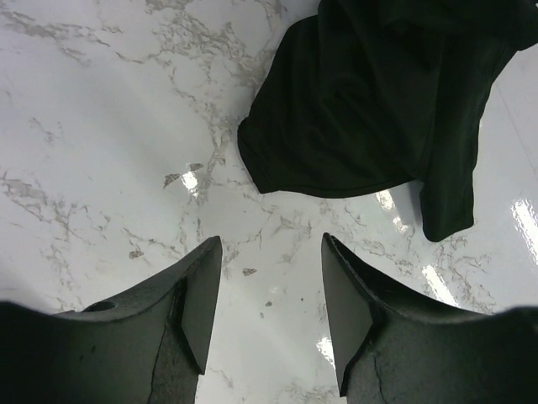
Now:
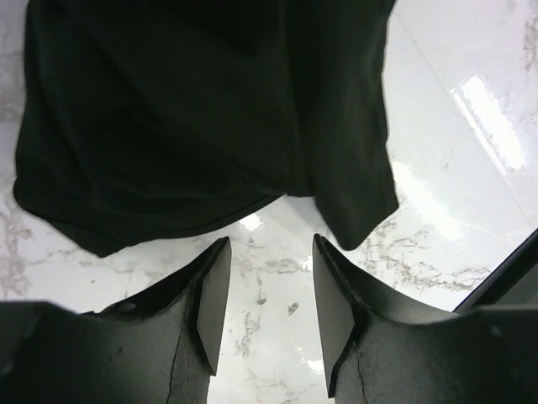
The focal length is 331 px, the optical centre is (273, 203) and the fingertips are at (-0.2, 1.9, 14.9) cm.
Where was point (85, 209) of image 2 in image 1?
[275, 149]
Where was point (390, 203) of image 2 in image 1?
[468, 218]
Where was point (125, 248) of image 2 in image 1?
[277, 191]
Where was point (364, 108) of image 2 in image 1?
[467, 135]
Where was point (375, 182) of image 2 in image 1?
[461, 194]
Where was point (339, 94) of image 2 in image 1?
[461, 114]
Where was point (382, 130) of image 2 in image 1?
[473, 160]
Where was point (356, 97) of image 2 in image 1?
[467, 123]
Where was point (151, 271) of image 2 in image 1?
[284, 217]
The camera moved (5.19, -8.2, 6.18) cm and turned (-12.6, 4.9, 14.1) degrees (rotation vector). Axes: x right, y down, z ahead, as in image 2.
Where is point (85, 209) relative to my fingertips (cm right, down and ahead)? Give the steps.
In image 1: (275, 149)
Lens distortion: small
With the camera's turn undone = (275, 149) rotated by (12.6, -4.9, -14.1) degrees = (223, 75)
Parallax in x = 223 − 85 = 138 px
Pixels from centre = 223 − 273 = -50 px
Depth = (focal length × move right − pixels from centre × move ahead) / parallax = (331 × 5.19 − (-50) × 6.18) / 138 = (1717.89 − (-309)) / 138 = 2026.89 / 138 = 14.7 cm
Right of the camera ≈ -8.5 cm
Down from the camera ≈ 0.3 cm
Offset = (right, down, depth) − fingertips = (-8.5, 0.3, 14.7) − (-0.2, 1.9, 14.9) = (-8.3, -1.6, -0.2) cm
Between the fingers? no
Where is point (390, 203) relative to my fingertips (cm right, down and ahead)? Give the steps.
In image 1: (468, 218)
Lens distortion: small
With the camera's turn undone = (468, 218) rotated by (12.6, -4.9, -14.1) degrees = (426, 102)
Parallax in y = 102 − 203 = -101 px
Pixels from centre = 102 − 203 = -101 px
Depth = (focal length × move down − pixels from centre × move ahead) / parallax = (331 × (-8.2) − (-101) × 6.18) / (-101) = (-2714.2 − (-624.18)) / (-101) = -2090.02 / (-101) = 20.7 cm
Right of the camera = (x − centre x) × depth / focal length = (390 − 273) × 20.7 / 331 = 7.3 cm
Down from the camera = (y − centre y) × depth / focal length = (203 − 203) × 20.7 / 331 = 0.0 cm
Offset = (right, down, depth) − fingertips = (7.3, 0.0, 20.7) − (-0.2, 1.9, 14.9) = (7.5, -1.9, 5.8) cm
Between the fingers? no
